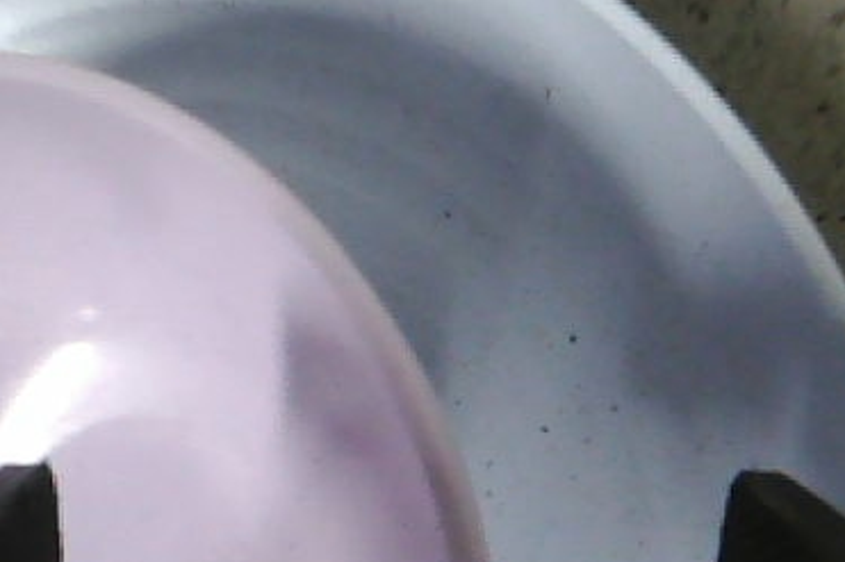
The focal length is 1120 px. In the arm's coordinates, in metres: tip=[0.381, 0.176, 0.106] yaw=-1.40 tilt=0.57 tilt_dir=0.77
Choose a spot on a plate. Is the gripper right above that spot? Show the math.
Plate: at (634, 326)
Spot straight below the gripper: (407, 547)
Error right in the image ~ 0.021 m
Error up in the image ~ 0.026 m
Image right, in the arm's axes = (cos(yaw), sin(yaw)) = (cos(-1.40), sin(-1.40)) = (0.170, -0.985)
Image up, in the arm's axes = (-sin(yaw), cos(yaw)) = (0.985, 0.170)
Move = error right * image right + error up * image up = 0.021 * (0.170, -0.985) + 0.026 * (0.985, 0.170) = (0.029, -0.016) m
Goal = tip + move = (0.381, 0.176) + (0.029, -0.016) = (0.410, 0.160) m
Distance to move = sqrt(0.029**2 + (-0.016)**2) = 0.033 m
Lined up (within 0.02 m)? 0.033 >= 0.02, so no
